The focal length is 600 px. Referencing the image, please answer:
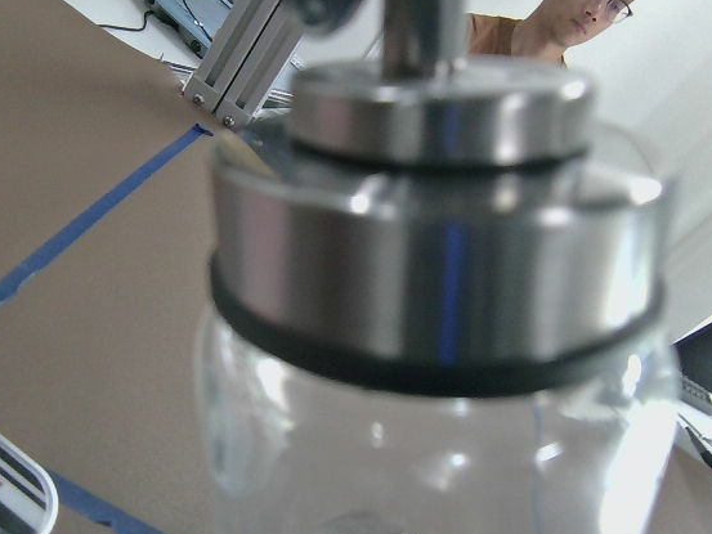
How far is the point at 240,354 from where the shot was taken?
33.1 cm

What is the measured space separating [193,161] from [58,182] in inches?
5.12

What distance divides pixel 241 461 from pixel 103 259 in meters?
0.143

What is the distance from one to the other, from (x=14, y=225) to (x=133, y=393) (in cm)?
11.6

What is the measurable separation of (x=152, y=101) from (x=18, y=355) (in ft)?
0.979

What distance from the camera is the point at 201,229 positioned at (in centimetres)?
41.7

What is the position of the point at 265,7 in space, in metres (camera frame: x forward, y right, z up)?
(0.488, -0.074, 0.213)

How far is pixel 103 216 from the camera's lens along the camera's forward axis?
0.364 metres

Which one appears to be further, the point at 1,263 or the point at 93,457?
the point at 1,263

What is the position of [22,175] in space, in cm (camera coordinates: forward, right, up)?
(34.6, -19.6, 5.4)

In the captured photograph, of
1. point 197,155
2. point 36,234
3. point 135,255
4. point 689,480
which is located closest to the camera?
point 36,234

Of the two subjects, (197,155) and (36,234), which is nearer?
(36,234)

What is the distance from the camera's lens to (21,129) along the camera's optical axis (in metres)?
0.374

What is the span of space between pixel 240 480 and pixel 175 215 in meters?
0.201

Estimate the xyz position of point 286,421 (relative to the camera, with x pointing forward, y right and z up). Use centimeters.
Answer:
(29.2, -3.4, -7.6)

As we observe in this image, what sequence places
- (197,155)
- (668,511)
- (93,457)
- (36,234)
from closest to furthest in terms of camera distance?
(93,457) < (36,234) < (197,155) < (668,511)

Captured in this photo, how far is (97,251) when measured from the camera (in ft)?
1.113

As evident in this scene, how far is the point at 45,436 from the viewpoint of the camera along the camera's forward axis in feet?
0.806

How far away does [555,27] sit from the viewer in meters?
1.356

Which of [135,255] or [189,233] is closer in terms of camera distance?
[135,255]

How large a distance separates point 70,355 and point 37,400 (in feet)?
0.100

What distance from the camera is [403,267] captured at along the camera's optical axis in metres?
0.315

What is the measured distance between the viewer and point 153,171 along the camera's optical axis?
430mm
